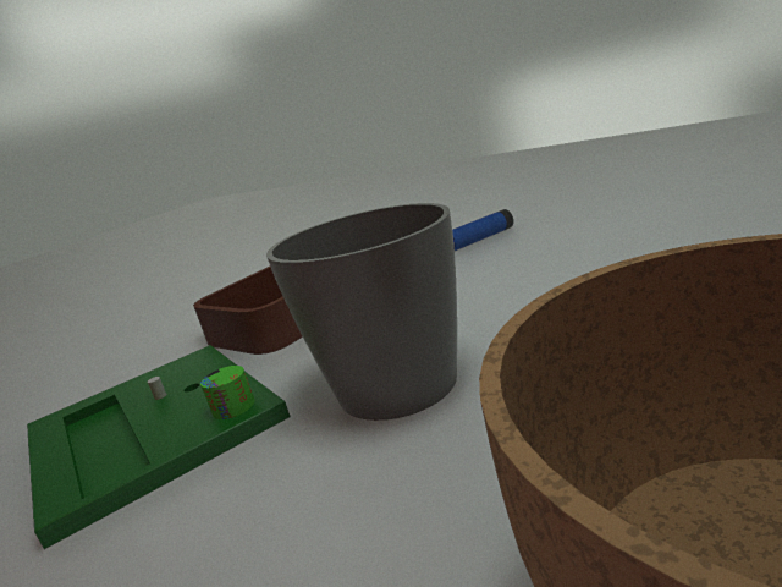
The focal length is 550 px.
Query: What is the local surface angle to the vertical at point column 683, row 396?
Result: 13 degrees
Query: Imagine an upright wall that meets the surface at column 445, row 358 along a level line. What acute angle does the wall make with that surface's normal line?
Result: 79 degrees
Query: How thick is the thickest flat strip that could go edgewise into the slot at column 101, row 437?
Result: 0.027 meters
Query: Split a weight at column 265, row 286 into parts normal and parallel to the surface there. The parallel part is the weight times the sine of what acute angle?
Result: 90 degrees
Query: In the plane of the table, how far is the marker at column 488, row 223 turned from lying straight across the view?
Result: 32 degrees
